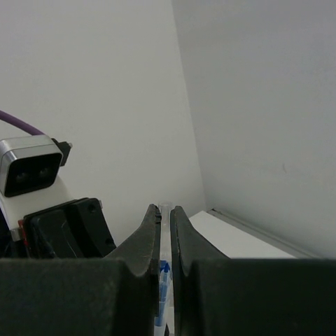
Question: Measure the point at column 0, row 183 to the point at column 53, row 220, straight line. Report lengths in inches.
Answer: 1.8 inches

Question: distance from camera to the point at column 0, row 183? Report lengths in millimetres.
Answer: 200 millimetres

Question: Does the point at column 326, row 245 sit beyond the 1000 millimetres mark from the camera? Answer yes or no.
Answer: no

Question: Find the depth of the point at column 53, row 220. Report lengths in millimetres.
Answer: 202 millimetres

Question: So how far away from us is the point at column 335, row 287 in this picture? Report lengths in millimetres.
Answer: 32 millimetres

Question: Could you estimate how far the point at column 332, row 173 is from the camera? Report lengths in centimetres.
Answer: 62.5 centimetres

